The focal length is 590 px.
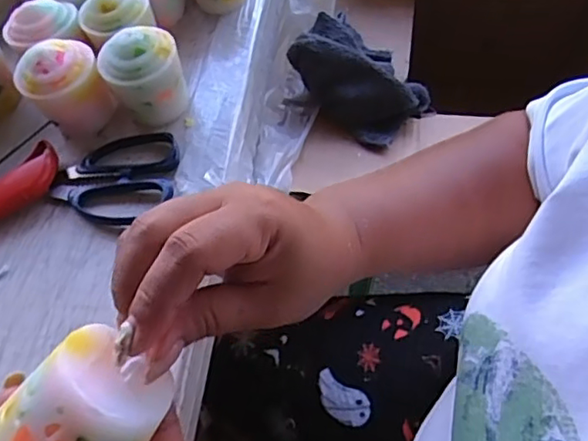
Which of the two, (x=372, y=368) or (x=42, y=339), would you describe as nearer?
(x=42, y=339)

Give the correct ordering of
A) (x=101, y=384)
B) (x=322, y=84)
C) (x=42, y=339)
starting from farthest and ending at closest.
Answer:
(x=322, y=84) → (x=42, y=339) → (x=101, y=384)

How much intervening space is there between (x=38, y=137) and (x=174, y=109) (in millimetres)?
103

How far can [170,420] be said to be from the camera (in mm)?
272

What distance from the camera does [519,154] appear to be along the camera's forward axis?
1.171 ft

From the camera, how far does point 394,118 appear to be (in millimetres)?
548

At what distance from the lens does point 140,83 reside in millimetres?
424

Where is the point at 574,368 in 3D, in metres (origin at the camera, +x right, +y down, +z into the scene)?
(0.112, 0.058, 0.234)

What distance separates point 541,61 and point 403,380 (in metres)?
0.549

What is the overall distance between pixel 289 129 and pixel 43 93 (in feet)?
0.731

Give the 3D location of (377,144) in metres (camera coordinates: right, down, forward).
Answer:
(0.079, -0.072, 0.539)

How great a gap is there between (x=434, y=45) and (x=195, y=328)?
0.671 metres

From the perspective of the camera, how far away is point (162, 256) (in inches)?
8.92

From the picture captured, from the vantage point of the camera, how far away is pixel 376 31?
630 millimetres

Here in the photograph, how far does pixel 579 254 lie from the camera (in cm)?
25.0

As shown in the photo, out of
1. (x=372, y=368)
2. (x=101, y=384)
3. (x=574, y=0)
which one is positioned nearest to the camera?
(x=101, y=384)

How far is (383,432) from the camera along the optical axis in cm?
47.0

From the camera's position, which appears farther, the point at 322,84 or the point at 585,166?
the point at 322,84

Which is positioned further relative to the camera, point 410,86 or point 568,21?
point 568,21

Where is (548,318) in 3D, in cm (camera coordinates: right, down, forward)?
(10.8, 4.1, 24.8)

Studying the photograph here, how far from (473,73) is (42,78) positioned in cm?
61.4

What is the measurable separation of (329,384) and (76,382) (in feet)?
1.020

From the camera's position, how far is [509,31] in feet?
2.514
